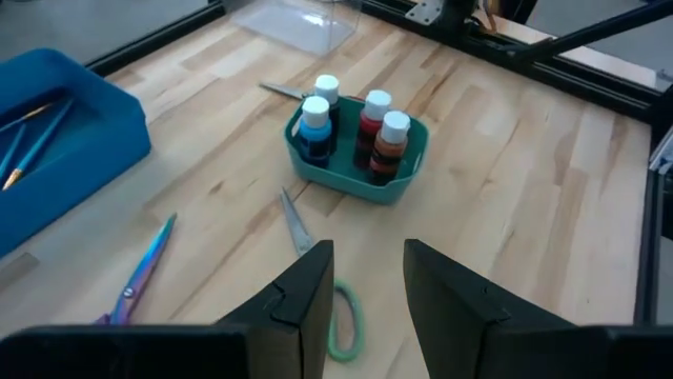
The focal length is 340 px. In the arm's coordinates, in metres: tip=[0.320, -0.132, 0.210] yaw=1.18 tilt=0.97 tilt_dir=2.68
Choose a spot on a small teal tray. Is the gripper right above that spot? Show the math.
Small teal tray: pixel (342, 177)
Spot straight below the gripper: (326, 367)
Offset right in the image ≈ 0.012 m
Offset up in the image ≈ 0.181 m
Image right, in the arm's axes = (cos(yaw), sin(yaw)) = (cos(1.18), sin(1.18)) = (0.381, 0.925)
Image up, in the arm's axes = (-sin(yaw), cos(yaw)) = (-0.925, 0.381)
Move = offset right * image right + offset up * image up = 0.012 * (0.381, 0.925) + 0.181 * (-0.925, 0.381) = (-0.163, 0.080) m
Target = tip + move = (0.320, -0.132) + (-0.163, 0.080) = (0.157, -0.052) m
Length of the move = sqrt((-0.163)^2 + 0.080^2) = 0.182 m
Lined up (within 0.02 m)? 0.182 >= 0.02, so no
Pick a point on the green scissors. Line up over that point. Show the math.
Green scissors: pixel (342, 356)
Spot straight below the gripper: (326, 367)
Offset right in the image ≈ 0.013 m
Offset up in the image ≈ 0.008 m
Image right, in the arm's axes = (cos(yaw), sin(yaw)) = (cos(1.18), sin(1.18)) = (0.381, 0.925)
Image up, in the arm's axes = (-sin(yaw), cos(yaw)) = (-0.925, 0.381)
Move = offset right * image right + offset up * image up = 0.013 * (0.381, 0.925) + 0.008 * (-0.925, 0.381) = (-0.002, 0.015) m
Target = tip + move = (0.320, -0.132) + (-0.002, 0.015) = (0.318, -0.117) m
Length of the move = sqrt((-0.002)^2 + 0.015^2) = 0.015 m
Lined up before moving (within 0.02 m)? 0.015 < 0.02, so yes
